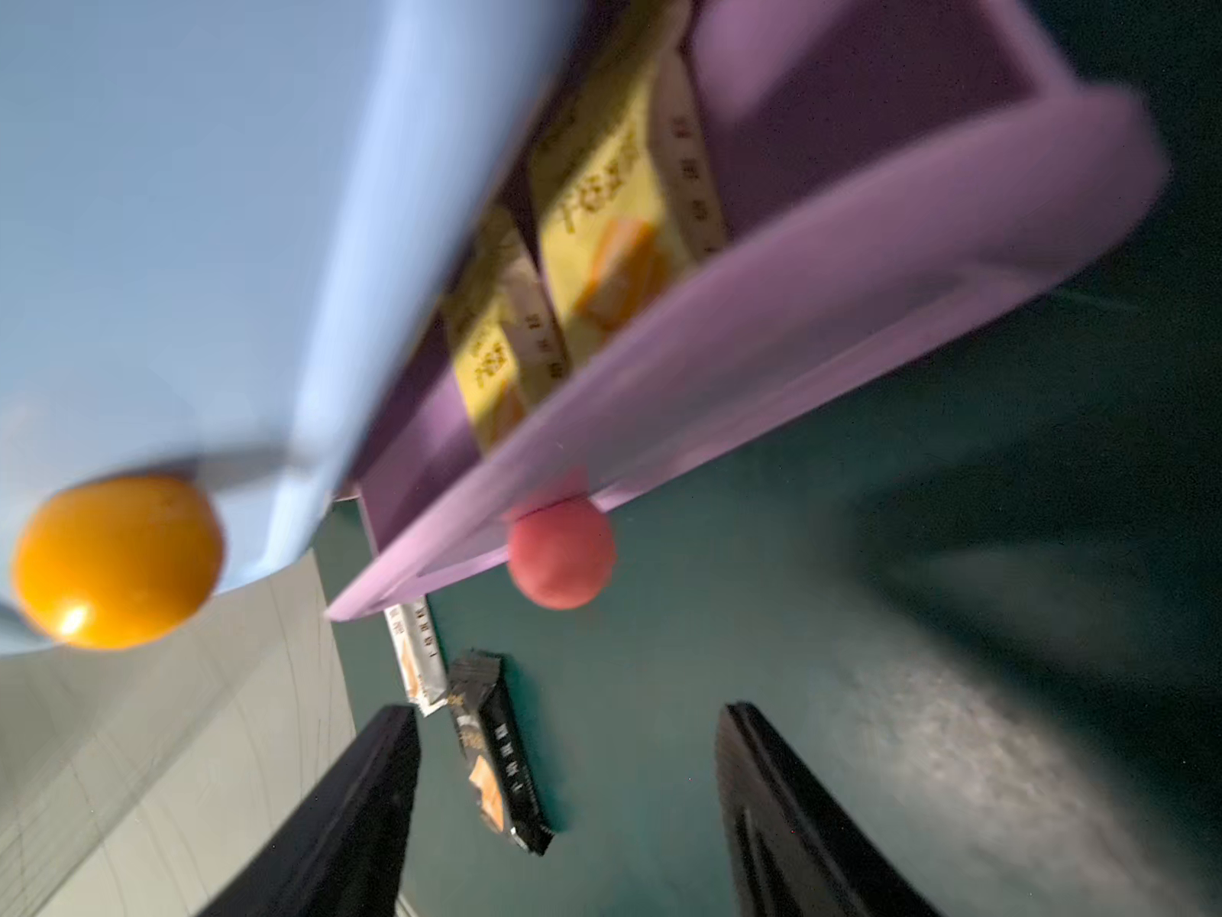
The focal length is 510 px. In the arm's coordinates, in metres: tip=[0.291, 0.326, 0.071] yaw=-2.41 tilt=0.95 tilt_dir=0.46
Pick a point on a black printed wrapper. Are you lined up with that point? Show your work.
Black printed wrapper: pixel (500, 778)
Spot straight below the gripper: (748, 627)
Gap right in the image ≈ -0.102 m
Gap up in the image ≈ -0.117 m
Image right, in the arm's axes = (cos(yaw), sin(yaw)) = (cos(-2.41), sin(-2.41)) = (-0.744, -0.668)
Image up, in the arm's axes = (-sin(yaw), cos(yaw)) = (0.668, -0.744)
Move = gap right × image right + gap up × image up = -0.102 × (-0.744, -0.668) + (-0.117) × (0.668, -0.744) = (-0.002, 0.155) m
Goal = tip + move = (0.291, 0.326) + (-0.002, 0.155) = (0.289, 0.481) m
Distance to move = √((-0.002)² + 0.155²) = 0.155 m
Lined up (within 0.02 m)? 0.155 ≥ 0.02, so no
